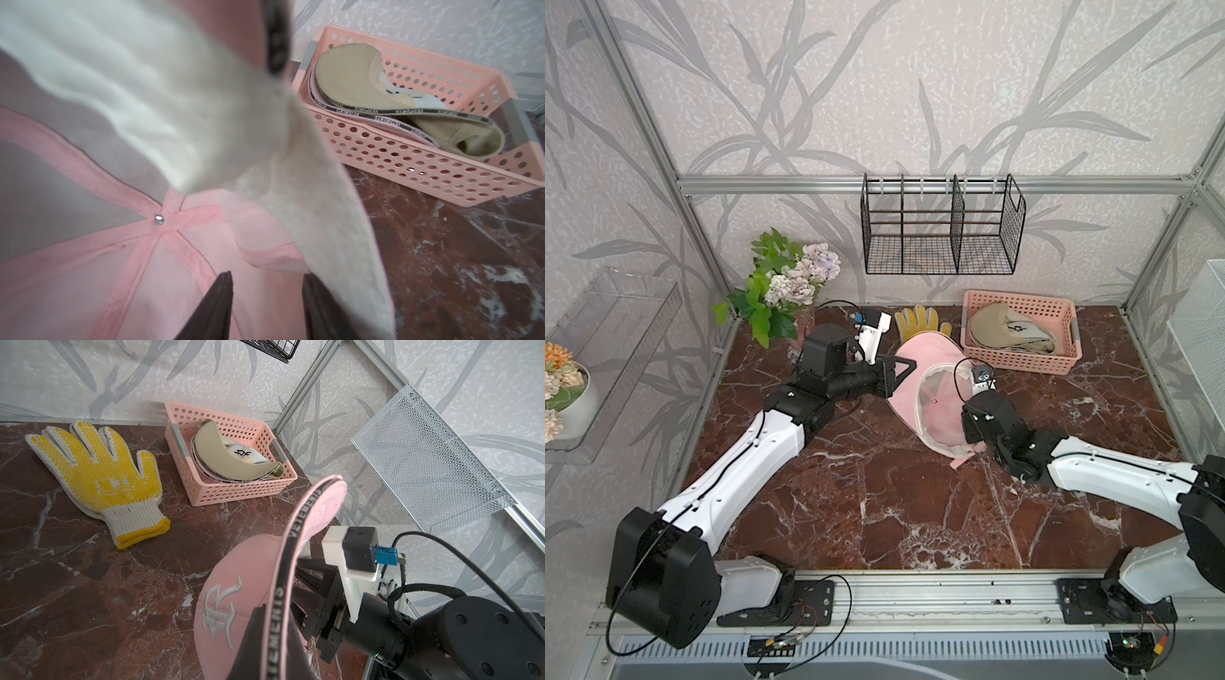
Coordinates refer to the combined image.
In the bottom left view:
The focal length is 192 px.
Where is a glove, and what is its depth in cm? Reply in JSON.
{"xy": [112, 478], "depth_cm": 32.8}
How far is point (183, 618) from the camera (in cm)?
29.5
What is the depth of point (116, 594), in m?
0.265
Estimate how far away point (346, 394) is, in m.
0.661
